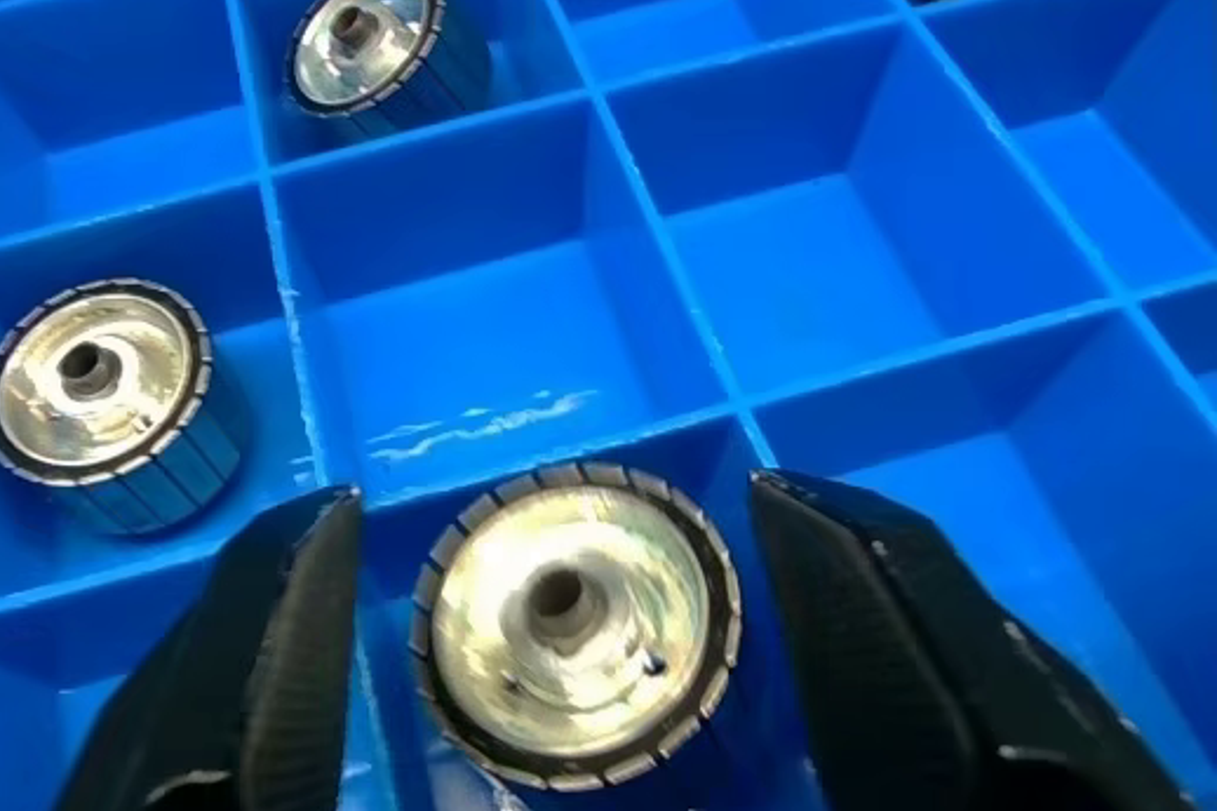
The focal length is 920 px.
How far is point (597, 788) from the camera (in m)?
0.094
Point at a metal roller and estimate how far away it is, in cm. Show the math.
Pixel: (113, 407)
Endpoints: (17, 325), (226, 481)
Apparent size = √((226 - 17)² + (481 - 325)²) = 261 px
True size ≈ 3.8 cm
Depth = focal length × true size / apparent size = 920 × 3.8 / 261 = 13.4 cm
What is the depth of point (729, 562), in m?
0.103
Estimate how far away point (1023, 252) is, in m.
0.128
